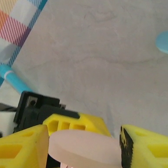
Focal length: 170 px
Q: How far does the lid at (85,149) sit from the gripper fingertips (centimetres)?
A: 1.2 centimetres
